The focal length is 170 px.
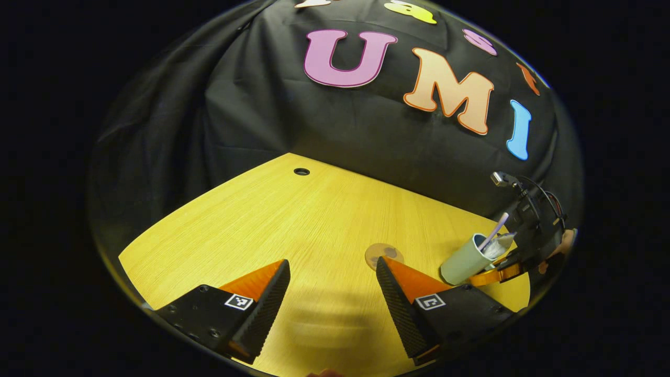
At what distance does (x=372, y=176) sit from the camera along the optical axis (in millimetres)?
618

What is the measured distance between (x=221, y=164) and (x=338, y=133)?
1.803ft

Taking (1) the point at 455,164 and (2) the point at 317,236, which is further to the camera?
(1) the point at 455,164

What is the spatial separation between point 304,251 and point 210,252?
0.556 feet

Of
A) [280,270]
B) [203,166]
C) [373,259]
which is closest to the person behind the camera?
[280,270]

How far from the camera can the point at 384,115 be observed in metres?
0.484

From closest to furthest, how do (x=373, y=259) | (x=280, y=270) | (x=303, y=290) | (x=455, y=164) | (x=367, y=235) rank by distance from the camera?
(x=280, y=270)
(x=303, y=290)
(x=373, y=259)
(x=367, y=235)
(x=455, y=164)

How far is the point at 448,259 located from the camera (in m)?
0.278

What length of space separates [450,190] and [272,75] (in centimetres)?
86.6

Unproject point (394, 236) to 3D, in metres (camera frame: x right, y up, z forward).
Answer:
(0.138, -0.113, 0.353)

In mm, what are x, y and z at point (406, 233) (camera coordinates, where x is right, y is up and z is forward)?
(175, -113, 368)

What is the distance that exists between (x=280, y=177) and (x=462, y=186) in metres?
0.682

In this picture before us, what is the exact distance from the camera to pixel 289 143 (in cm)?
61.8

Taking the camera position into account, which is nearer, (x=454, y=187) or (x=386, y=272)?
(x=386, y=272)

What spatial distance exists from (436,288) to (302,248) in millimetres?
236

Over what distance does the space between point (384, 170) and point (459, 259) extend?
0.433 meters

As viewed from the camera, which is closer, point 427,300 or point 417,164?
point 427,300

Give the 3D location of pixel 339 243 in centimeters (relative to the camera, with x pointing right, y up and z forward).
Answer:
(0.9, -11.0, 30.8)

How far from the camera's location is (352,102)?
0.481 metres

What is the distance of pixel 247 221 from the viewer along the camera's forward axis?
30.0cm

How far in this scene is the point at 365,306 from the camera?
194 mm

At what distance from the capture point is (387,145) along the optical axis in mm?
538

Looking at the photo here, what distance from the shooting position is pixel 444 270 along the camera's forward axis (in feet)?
0.870
